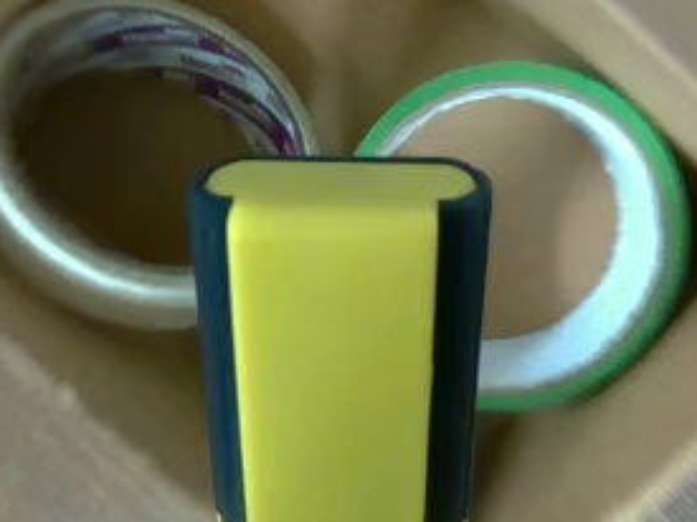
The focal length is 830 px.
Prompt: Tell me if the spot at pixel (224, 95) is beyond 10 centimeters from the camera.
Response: yes

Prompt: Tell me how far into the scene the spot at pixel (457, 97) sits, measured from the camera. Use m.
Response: around 0.209 meters

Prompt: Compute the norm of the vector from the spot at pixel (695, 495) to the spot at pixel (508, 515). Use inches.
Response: around 3.6 inches

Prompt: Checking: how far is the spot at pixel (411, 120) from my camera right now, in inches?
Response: around 8.3 inches

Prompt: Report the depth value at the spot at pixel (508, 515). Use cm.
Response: around 21.5 centimeters

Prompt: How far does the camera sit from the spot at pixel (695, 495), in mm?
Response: around 269 millimeters

